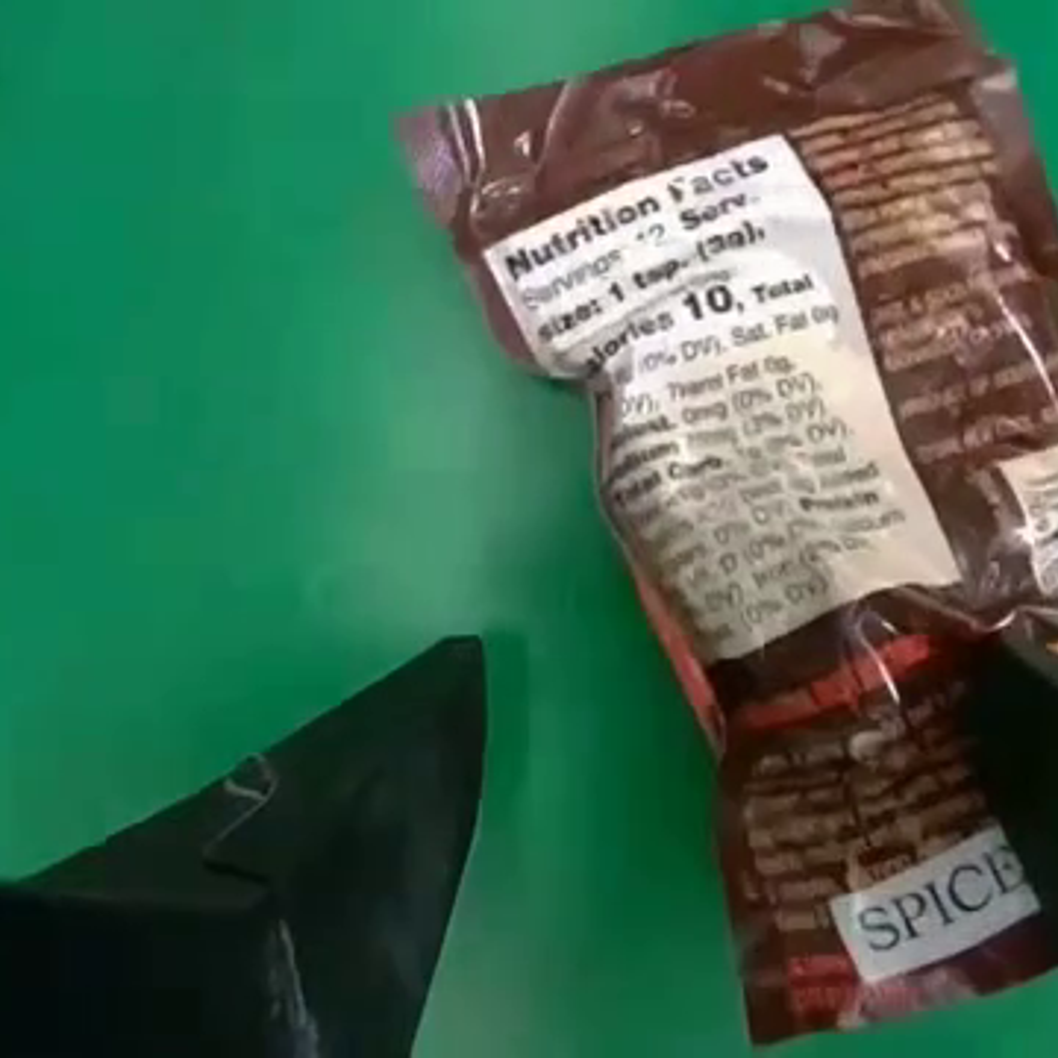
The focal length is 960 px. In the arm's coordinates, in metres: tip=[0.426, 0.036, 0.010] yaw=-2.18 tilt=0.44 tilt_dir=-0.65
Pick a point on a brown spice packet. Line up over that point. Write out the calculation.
Brown spice packet: pixel (833, 504)
Where the gripper would land: (756, 683)
Offset right in the image ≈ 0.008 m
Offset up in the image ≈ 0.019 m
Image right, in the arm's axes = (cos(yaw), sin(yaw)) = (cos(-2.18), sin(-2.18)) = (-0.572, -0.820)
Image up, in the arm's axes = (-sin(yaw), cos(yaw)) = (0.820, -0.572)
Move = offset right × image right + offset up × image up = 0.008 × (-0.572, -0.820) + 0.019 × (0.820, -0.572) = (0.011, -0.017) m
Goal = tip + move = (0.426, 0.036) + (0.011, -0.017) = (0.437, 0.019) m
Distance to move = √(0.011² + (-0.017)²) = 0.02025 m
Lined up to begin with (within 0.02 m)? 0.02025 ≥ 0.02, so no
